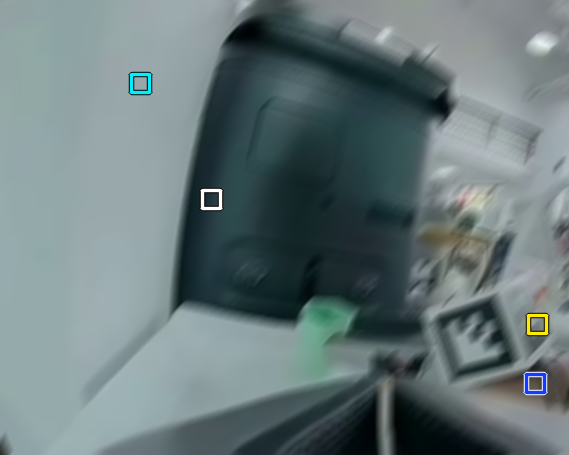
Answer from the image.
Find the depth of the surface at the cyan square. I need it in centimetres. 29.1 cm
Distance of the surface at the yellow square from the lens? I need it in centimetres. 15.9 cm
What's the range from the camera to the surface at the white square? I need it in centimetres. 54.5 cm
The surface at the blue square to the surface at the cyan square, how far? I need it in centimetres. 45.8 cm
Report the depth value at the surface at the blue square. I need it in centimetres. 14.7 cm
